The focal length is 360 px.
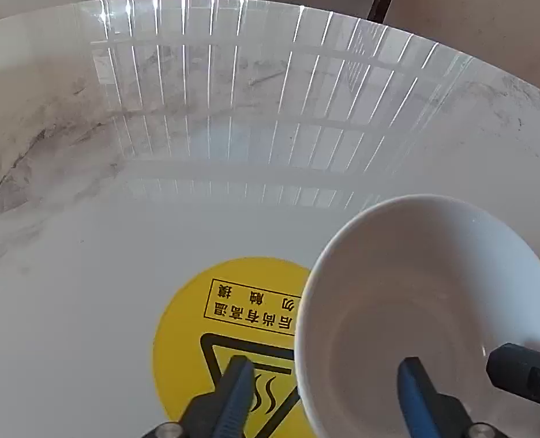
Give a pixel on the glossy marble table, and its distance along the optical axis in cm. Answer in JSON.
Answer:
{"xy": [42, 332], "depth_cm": 14.2}

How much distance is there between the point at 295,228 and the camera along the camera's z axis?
18.4 centimetres

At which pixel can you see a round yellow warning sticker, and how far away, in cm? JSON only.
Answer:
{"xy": [227, 332], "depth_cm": 15.3}

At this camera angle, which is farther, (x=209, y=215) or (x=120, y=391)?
(x=209, y=215)

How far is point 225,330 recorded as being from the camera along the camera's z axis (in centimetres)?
15.3

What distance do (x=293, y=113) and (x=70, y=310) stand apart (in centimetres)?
17.6

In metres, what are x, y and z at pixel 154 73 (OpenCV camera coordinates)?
(-0.088, -0.109, 0.238)

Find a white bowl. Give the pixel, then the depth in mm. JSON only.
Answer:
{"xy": [423, 309], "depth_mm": 146}

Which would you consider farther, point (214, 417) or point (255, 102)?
point (255, 102)

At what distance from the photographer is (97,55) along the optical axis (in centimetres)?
24.9

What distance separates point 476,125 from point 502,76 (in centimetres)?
13.6

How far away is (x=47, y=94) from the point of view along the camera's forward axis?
0.223 metres

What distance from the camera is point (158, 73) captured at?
0.782ft

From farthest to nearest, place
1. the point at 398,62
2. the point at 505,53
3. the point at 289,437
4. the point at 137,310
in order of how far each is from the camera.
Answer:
the point at 505,53 → the point at 398,62 → the point at 137,310 → the point at 289,437

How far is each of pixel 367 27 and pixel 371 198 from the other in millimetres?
217

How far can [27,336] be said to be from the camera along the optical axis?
0.458ft

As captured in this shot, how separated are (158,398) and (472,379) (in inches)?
5.73

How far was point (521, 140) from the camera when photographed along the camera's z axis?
0.851 ft

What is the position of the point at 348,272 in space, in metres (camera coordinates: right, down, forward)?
(0.028, 0.020, 0.126)

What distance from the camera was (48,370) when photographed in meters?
0.133
